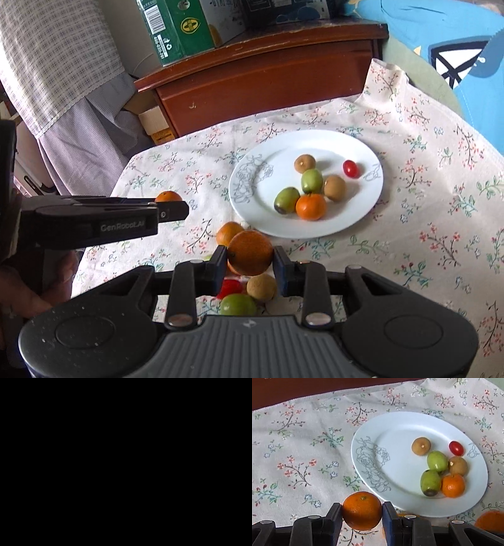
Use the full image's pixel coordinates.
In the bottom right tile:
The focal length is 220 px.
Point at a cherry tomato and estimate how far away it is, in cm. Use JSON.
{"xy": [456, 448], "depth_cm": 31.8}
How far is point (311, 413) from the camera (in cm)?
36.2
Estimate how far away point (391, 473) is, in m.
0.29
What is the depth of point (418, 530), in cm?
9.2
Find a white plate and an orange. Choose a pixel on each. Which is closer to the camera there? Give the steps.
White plate: pixel (393, 434), depth ≈ 34.6 cm
Orange: pixel (361, 510), depth ≈ 14.5 cm
Depths: 14.5 < 34.6
Answer: orange
